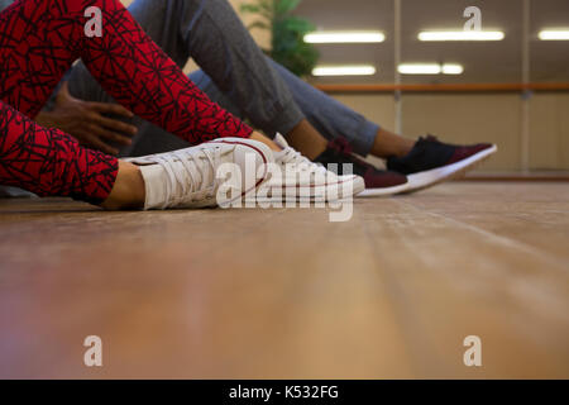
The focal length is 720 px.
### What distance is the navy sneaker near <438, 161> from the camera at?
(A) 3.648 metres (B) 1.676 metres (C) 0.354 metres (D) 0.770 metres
(B)

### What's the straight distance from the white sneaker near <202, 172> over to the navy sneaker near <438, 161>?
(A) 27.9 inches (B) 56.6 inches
(A)

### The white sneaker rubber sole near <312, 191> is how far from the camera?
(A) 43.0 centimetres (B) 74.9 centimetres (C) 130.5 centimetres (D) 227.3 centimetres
(C)

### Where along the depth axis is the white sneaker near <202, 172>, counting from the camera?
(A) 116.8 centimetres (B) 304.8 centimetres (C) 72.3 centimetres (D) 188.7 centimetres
(A)

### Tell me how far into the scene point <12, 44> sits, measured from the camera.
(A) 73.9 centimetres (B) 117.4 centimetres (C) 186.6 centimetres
(B)

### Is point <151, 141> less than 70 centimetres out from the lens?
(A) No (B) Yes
(A)

